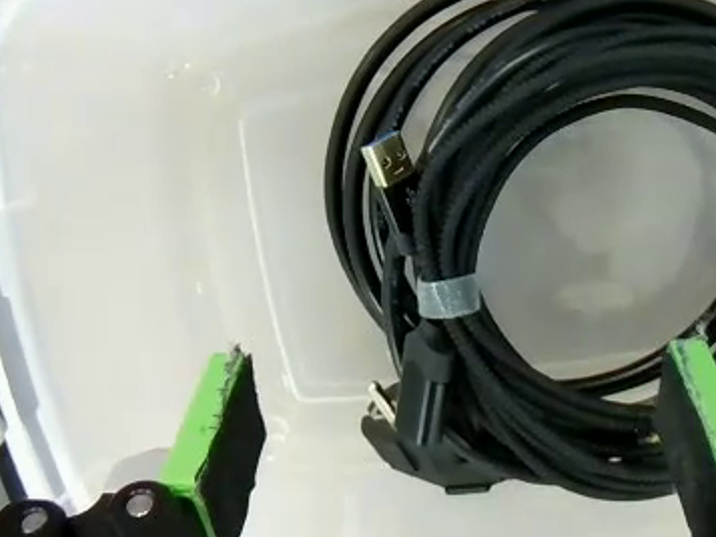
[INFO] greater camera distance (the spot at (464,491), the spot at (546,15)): the spot at (464,491)
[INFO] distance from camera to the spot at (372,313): 248 millimeters
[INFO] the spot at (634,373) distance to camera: 232 millimeters
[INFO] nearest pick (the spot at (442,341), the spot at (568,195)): the spot at (442,341)
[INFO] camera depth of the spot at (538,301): 251 millimeters
